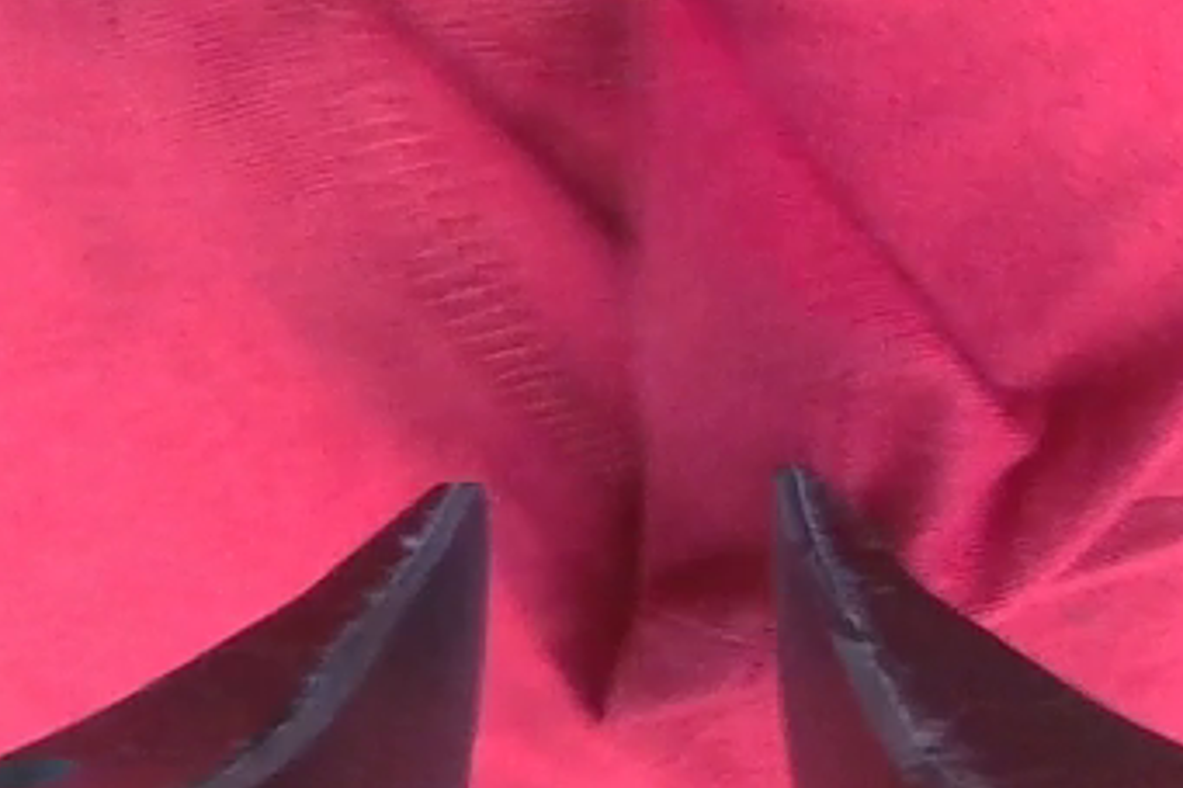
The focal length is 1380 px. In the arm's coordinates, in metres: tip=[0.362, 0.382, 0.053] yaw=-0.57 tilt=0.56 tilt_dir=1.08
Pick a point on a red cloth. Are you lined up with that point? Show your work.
Red cloth: at (1070, 19)
Spot straight below the gripper: (630, 474)
Error right in the image ≈ 0.047 m
Error up in the image ≈ 0.050 m
Image right, in the arm's axes = (cos(yaw), sin(yaw)) = (cos(-0.57), sin(-0.57)) = (0.842, -0.540)
Image up, in the arm's axes = (-sin(yaw), cos(yaw)) = (0.540, 0.842)
Move = error right × image right + error up × image up = 0.047 × (0.842, -0.540) + 0.050 × (0.540, 0.842) = (0.067, 0.017) m
Goal = tip + move = (0.362, 0.382) + (0.067, 0.017) = (0.429, 0.399) m
Distance to move = √(0.067² + 0.017²) = 0.069 m
Lined up (within 0.02 m)? 0.069 ≥ 0.02, so no
